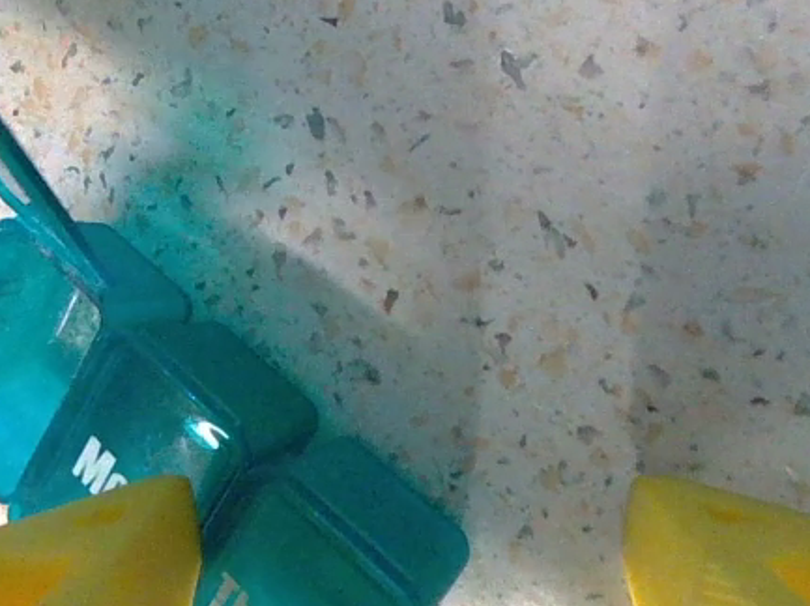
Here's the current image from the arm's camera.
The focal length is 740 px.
Ignoring sideways offset, the box at pixel column 118, row 442 is ahead of the fingertips along the gripper's axis by 1.0cm.
The lateral and vertical move bringing the gripper in line with the box at pixel column 118, row 442 is 4.1cm left and 0.2cm up.
